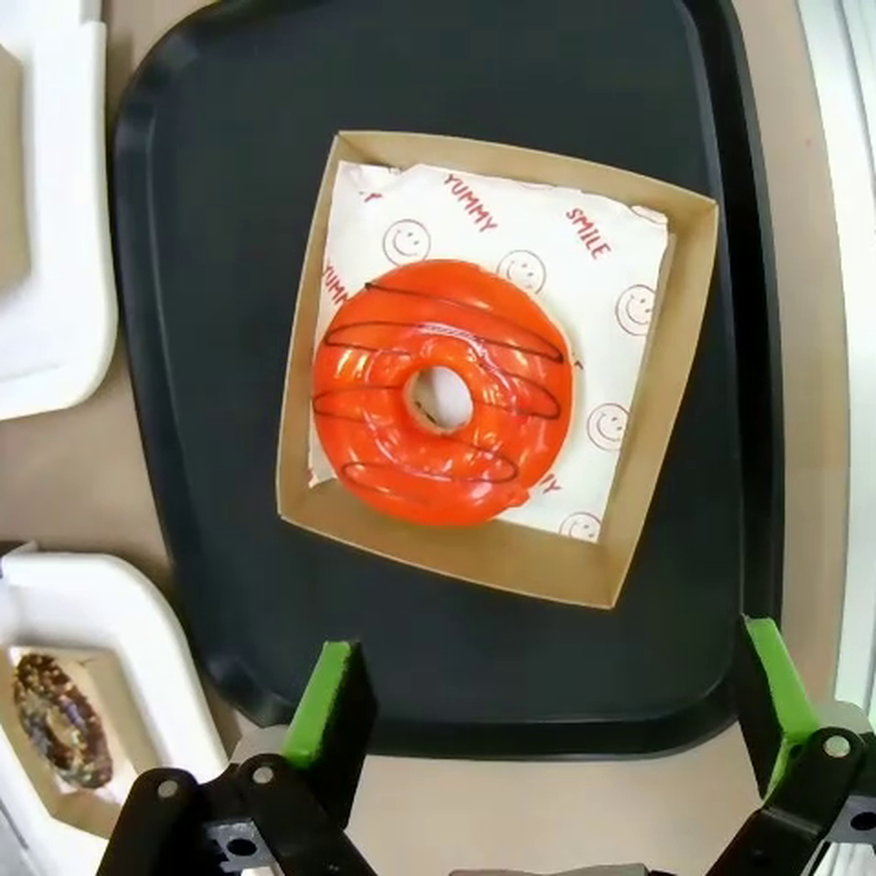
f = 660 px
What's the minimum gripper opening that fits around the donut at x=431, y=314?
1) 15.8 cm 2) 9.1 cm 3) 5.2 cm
2

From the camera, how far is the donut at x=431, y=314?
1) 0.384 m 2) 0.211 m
2

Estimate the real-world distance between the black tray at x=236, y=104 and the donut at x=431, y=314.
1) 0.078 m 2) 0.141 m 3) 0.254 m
2

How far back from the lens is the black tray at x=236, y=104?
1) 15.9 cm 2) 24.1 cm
2

